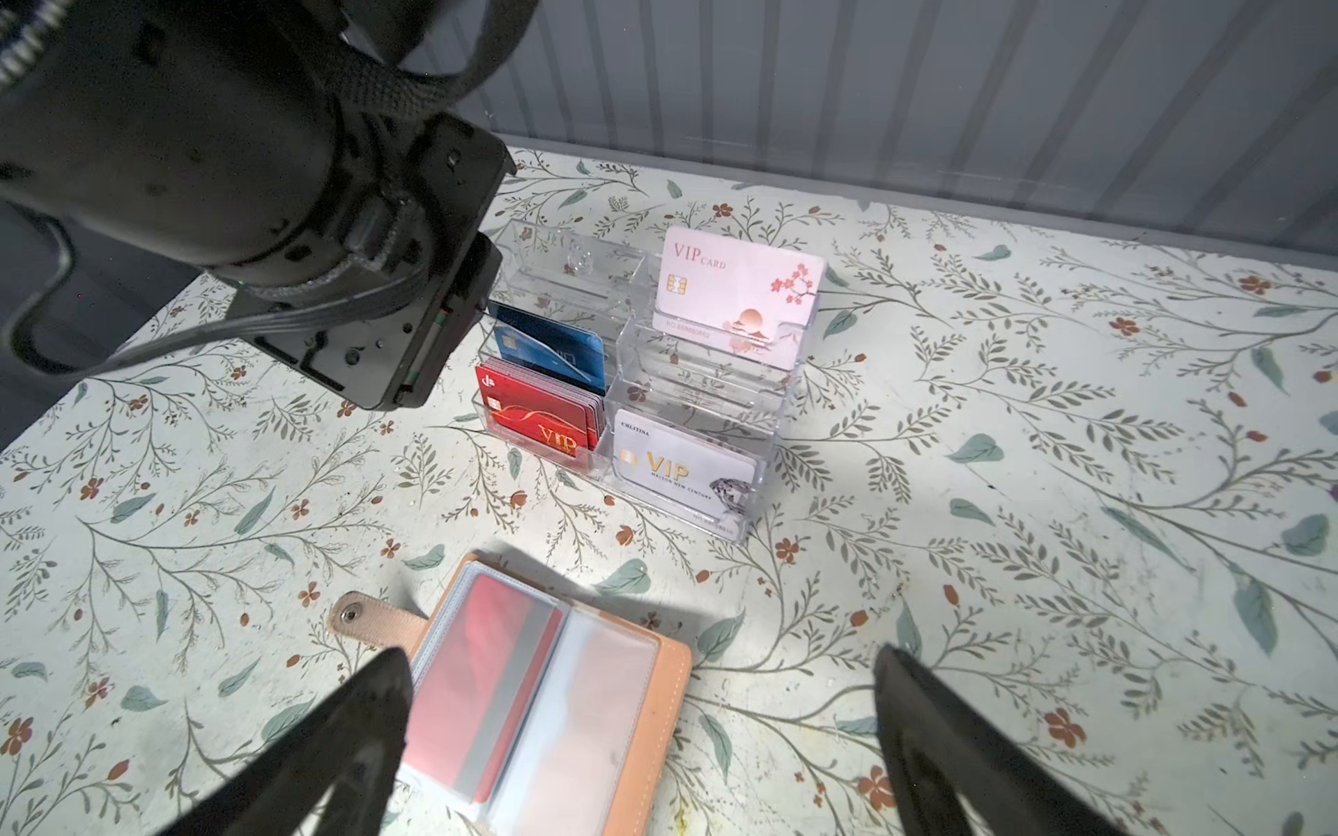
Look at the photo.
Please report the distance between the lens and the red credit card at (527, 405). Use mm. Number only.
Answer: 305
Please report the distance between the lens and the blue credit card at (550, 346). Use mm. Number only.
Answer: 300
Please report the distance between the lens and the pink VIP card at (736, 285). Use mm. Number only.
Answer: 257
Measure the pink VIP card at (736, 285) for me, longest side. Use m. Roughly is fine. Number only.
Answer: 0.09
